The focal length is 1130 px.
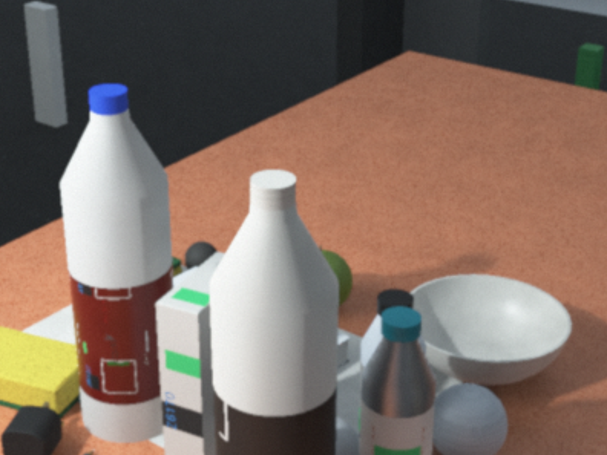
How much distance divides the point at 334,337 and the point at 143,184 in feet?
0.72

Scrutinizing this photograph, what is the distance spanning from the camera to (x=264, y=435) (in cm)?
77.4

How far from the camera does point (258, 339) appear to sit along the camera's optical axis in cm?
74.0

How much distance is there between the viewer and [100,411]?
0.98 m

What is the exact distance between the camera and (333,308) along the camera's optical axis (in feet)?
2.49

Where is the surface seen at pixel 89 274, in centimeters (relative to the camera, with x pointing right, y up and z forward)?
(-17.5, -3.9, 91.8)

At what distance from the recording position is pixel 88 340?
95.1cm

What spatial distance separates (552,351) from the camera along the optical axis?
40.49 inches

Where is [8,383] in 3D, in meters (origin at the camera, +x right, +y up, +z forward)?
(-0.267, -0.142, 1.018)

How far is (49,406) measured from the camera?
101.0 centimetres

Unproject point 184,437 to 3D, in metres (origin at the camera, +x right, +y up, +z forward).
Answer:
(-0.095, -0.167, 0.900)

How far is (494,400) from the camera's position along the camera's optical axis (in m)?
0.95

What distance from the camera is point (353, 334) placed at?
1.15 m
